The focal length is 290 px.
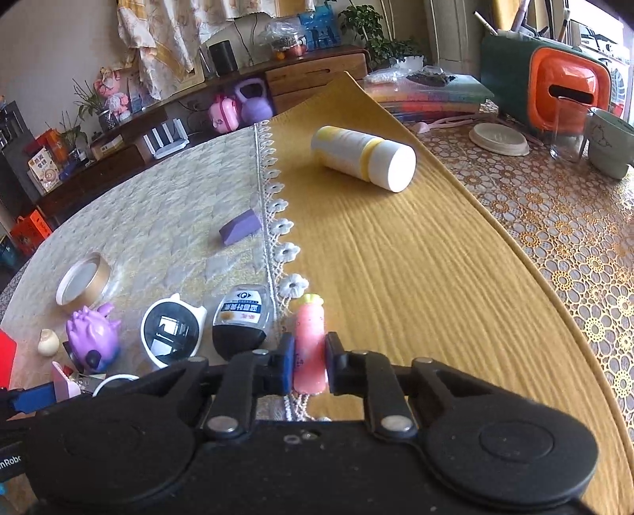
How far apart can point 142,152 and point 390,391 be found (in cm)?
188.3

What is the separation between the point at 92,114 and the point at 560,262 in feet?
7.704

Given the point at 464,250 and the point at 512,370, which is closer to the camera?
the point at 512,370

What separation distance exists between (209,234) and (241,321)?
13.1 centimetres

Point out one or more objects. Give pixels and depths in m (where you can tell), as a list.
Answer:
- black-capped bottle (241,321): 0.178 m
- round white mirror (172,330)
- orange holder (570,87)
- yellow mat (416,258): 0.202 m
- yellow cap (310,300): 0.166 m

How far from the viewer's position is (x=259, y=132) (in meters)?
0.444

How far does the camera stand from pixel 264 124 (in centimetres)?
46.6

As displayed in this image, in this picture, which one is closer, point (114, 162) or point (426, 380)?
point (426, 380)

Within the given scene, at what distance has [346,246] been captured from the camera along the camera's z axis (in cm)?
22.4

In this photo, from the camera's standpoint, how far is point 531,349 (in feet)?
0.443

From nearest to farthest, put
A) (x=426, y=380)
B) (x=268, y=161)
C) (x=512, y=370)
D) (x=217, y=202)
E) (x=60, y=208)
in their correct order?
(x=426, y=380)
(x=512, y=370)
(x=217, y=202)
(x=268, y=161)
(x=60, y=208)

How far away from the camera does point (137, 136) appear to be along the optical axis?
1.458 metres

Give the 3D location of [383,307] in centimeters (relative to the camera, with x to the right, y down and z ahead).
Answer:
(4.5, 2.3, 18.1)

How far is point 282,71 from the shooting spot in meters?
1.215

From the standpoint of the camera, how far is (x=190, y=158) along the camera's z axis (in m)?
0.445

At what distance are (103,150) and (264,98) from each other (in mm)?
1075

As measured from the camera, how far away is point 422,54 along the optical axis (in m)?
1.196

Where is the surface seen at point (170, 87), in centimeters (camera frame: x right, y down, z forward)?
(-84.4, -109.7, 137.2)
